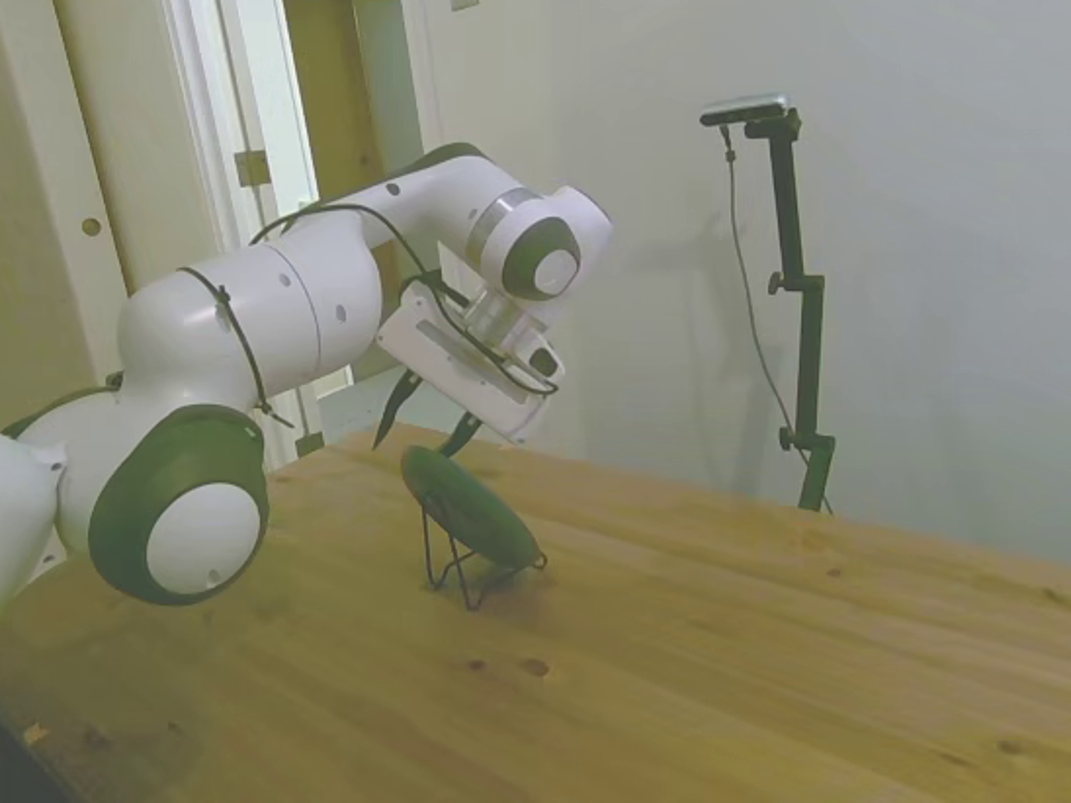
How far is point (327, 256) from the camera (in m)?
0.55
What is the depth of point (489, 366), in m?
0.82
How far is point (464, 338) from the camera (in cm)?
81.0
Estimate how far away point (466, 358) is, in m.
0.82
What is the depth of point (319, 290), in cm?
53.0
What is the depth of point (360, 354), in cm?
57.8
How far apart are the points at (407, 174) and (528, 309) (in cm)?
18.2
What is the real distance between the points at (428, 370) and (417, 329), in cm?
4.6
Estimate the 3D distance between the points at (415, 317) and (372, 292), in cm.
24.9
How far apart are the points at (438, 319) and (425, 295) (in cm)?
2.9
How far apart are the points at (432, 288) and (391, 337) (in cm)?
6.8
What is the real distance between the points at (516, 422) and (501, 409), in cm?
2.3
